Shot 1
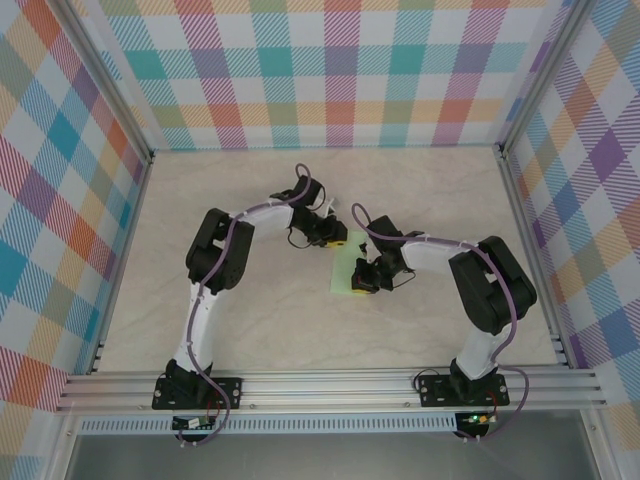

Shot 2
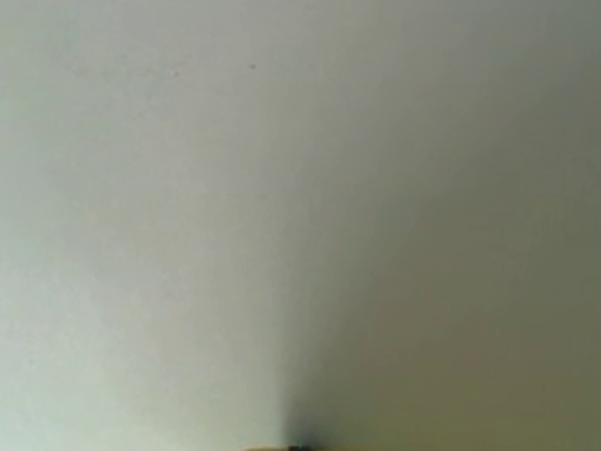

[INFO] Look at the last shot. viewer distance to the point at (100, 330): 104 millimetres
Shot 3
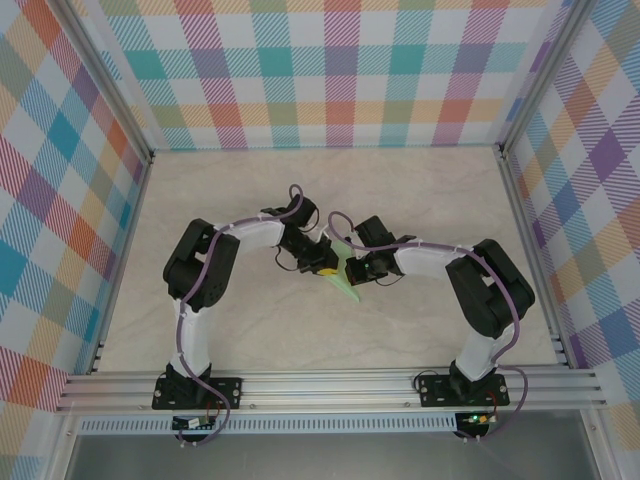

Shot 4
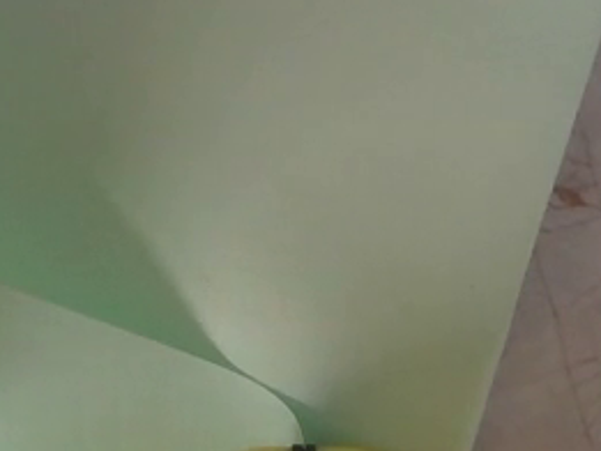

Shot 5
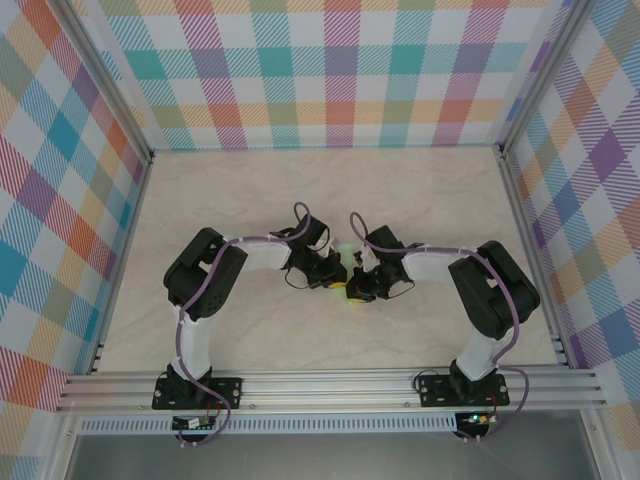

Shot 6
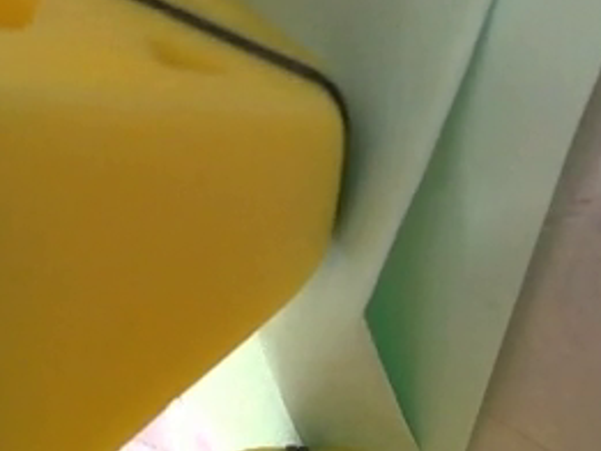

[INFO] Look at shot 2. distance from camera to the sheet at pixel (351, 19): 66 millimetres
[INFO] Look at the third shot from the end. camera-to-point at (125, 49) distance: 97 millimetres
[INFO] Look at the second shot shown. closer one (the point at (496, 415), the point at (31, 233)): the point at (496, 415)
